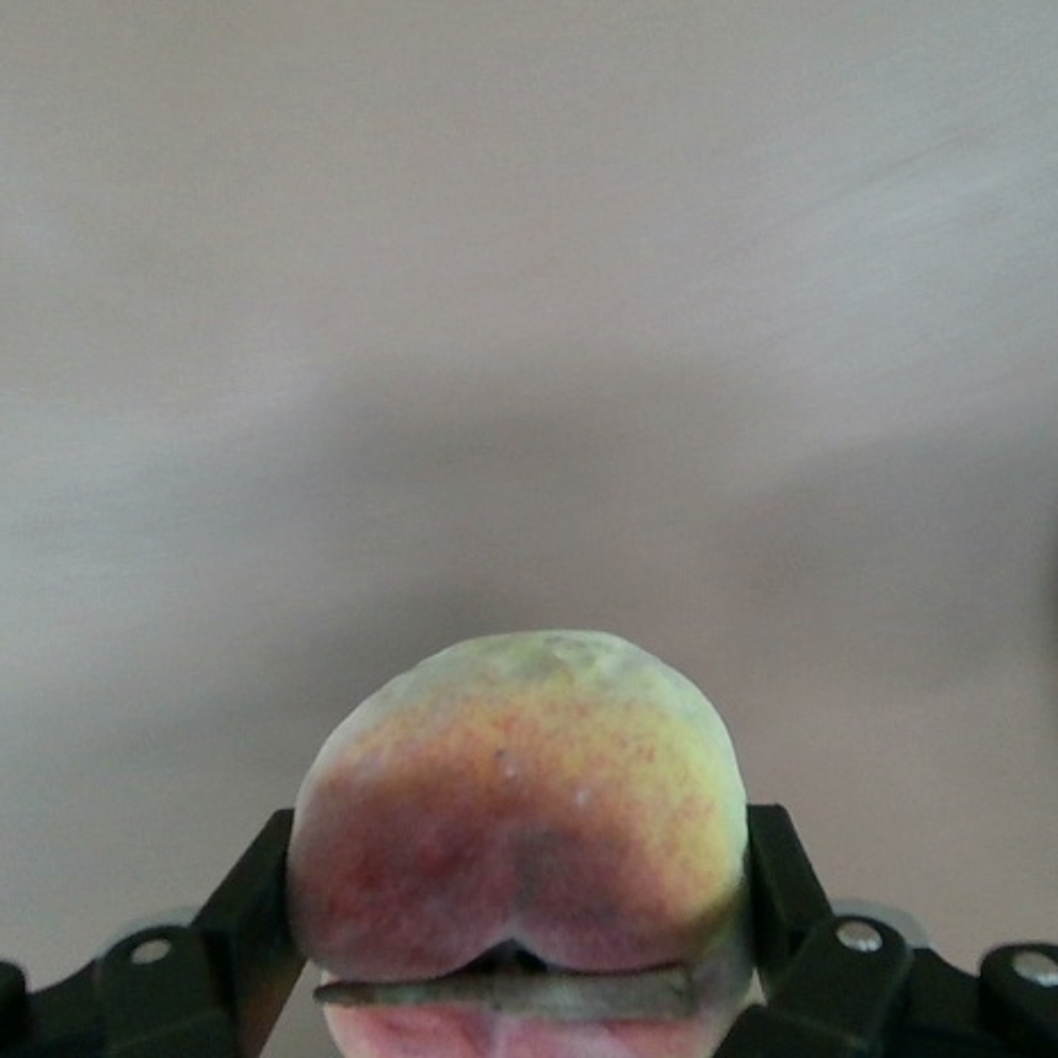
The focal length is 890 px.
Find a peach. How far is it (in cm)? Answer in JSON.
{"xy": [521, 817], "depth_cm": 12.6}
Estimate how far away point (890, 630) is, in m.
0.268
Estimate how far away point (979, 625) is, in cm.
26.5
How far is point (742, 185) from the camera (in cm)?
25.0
